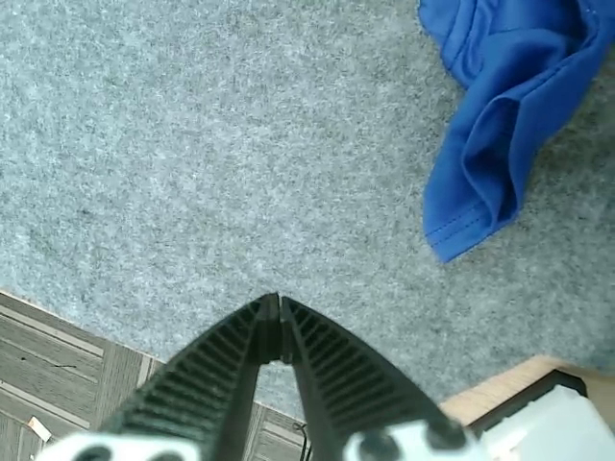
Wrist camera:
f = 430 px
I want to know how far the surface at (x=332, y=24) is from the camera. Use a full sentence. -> The distance between the lens and the surface at (x=332, y=24) is 0.214 m.
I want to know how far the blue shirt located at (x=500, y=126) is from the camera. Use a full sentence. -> The distance between the lens and the blue shirt located at (x=500, y=126) is 0.176 m.
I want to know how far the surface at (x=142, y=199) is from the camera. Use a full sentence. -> The distance between the lens and the surface at (x=142, y=199) is 0.259 m.
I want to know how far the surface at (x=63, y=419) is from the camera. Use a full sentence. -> The distance between the lens and the surface at (x=63, y=419) is 1.139 m.
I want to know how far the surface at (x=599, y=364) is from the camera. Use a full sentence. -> The distance between the lens and the surface at (x=599, y=364) is 0.209 m.
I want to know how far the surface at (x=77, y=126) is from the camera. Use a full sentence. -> The distance between the lens and the surface at (x=77, y=126) is 0.260 m.
